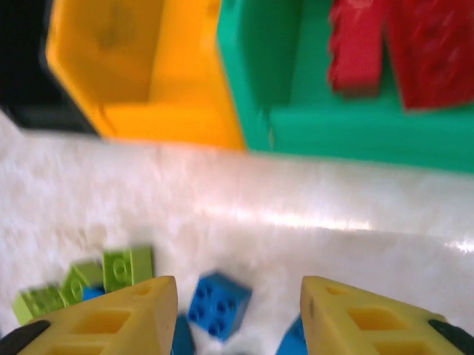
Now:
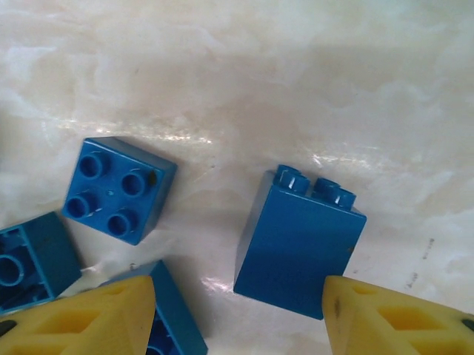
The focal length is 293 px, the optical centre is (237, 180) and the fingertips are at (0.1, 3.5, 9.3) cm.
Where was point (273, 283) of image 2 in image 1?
out of view
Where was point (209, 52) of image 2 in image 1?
[271, 227]
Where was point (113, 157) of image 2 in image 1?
[213, 288]
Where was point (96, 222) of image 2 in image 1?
[203, 325]
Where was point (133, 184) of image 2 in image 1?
[223, 304]
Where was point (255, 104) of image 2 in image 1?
[298, 258]
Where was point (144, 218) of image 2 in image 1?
[227, 326]
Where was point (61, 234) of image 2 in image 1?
[185, 332]
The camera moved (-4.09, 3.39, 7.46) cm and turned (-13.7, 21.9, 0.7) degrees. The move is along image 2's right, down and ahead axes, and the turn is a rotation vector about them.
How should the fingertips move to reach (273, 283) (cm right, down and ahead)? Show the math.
Match in image 1: out of view, so can't triangulate
Estimated depth ≈ 9.3 cm
Right of the camera = (x − centre x) × depth / focal length = (273 − 237) × 9.3 / 293 = 1.1 cm
Down from the camera = (y − centre y) × depth / focal length = (283 − 180) × 9.3 / 293 = 3.3 cm
From the fingertips = (right, down, depth) − fingertips = (1.1, 3.3, 9.3) − (0.1, 3.5, 9.3) = (1.0, -0.2, 0.0) cm
Would closing now pinch that exact spot? yes
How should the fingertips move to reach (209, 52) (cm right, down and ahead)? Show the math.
Match in image 1: (271, 227)
Lens distortion: small
With the camera's turn undone = (271, 227) rotated by (13.7, -21.9, -0.7) degrees = (157, 156)
Shift in y = 156 − 52 = 104 px
Pixels from centre = 156 − 180 = -24 px
Depth = (focal length × move down − pixels from centre × move ahead) / shift = (293 × 3.39 − (-24) × 7.46) / 104 = (993.27 − (-179.04)) / 104 = 1172.31 / 104 = 11.3 cm
Right of the camera = (x − centre x) × depth / focal length = (209 − 237) × 11.3 / 293 = -1.1 cm
Down from the camera = (y − centre y) × depth / focal length = (52 − 180) × 11.3 / 293 = -4.9 cm
From the fingertips = (right, down, depth) − fingertips = (-1.1, -4.9, 11.3) − (0.1, 3.5, 9.3) = (-1.2, -8.4, 2.0) cm
Would closing now pinch that exact spot? no
